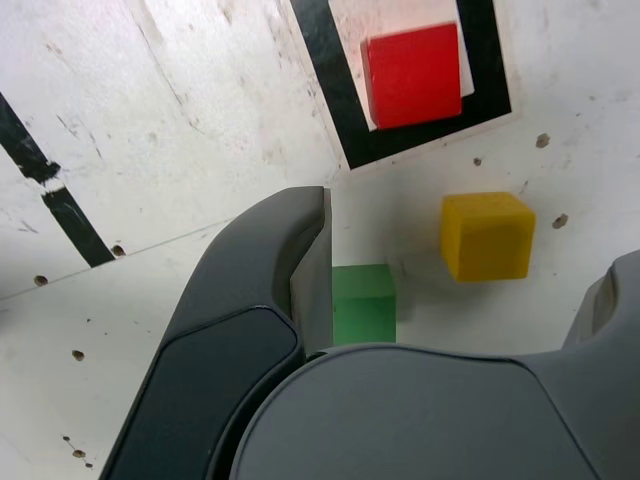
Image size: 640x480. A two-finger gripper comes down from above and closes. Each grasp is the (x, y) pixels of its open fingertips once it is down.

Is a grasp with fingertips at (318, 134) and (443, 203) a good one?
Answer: No

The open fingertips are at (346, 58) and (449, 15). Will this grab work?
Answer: Yes

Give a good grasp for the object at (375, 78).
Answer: [[344, 87], [464, 64]]

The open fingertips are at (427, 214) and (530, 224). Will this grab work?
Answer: Yes

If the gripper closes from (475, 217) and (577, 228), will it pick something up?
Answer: No

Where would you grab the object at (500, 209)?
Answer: [[416, 233], [540, 229]]

